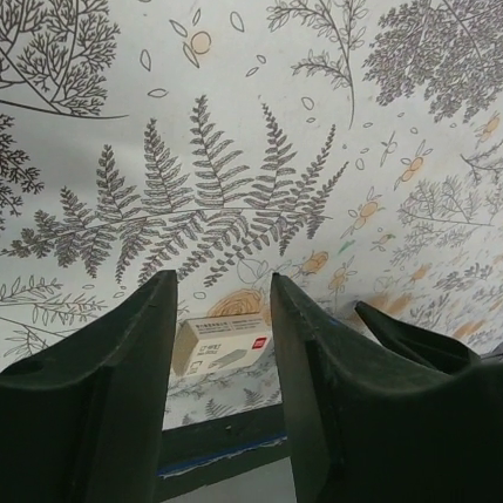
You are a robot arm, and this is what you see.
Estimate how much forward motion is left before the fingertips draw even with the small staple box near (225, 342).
2.9 centimetres
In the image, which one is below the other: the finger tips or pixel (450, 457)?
pixel (450, 457)
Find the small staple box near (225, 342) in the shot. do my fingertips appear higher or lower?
higher
